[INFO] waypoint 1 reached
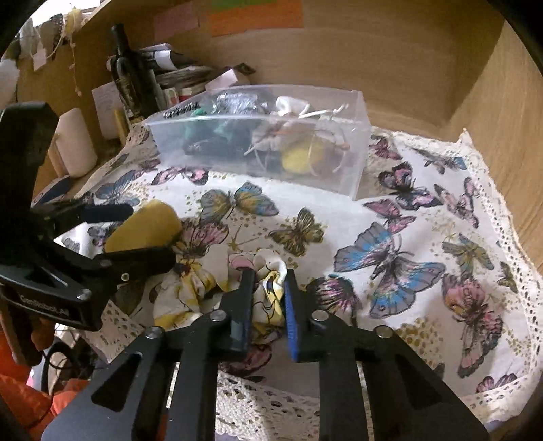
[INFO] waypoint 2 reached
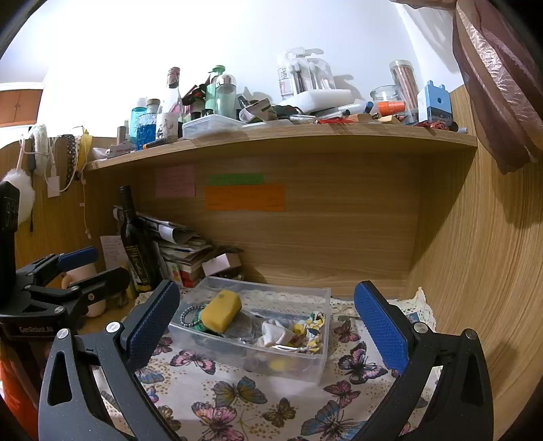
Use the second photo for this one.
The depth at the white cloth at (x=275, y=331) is 26.3 centimetres.
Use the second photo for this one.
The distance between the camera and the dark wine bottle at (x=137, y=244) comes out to 39.3 centimetres.
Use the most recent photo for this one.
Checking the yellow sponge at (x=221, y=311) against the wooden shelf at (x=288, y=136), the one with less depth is the wooden shelf.
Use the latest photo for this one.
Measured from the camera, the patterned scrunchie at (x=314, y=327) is 29.1 centimetres away.
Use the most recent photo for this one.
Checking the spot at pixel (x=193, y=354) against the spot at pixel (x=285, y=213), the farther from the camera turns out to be the spot at pixel (x=285, y=213).
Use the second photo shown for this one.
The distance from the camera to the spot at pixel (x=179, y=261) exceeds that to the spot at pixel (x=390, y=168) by 7.1 centimetres.
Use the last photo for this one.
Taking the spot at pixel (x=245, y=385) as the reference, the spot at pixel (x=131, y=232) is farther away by 15.1 centimetres.
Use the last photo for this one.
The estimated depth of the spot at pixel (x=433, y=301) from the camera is 27.4 centimetres.
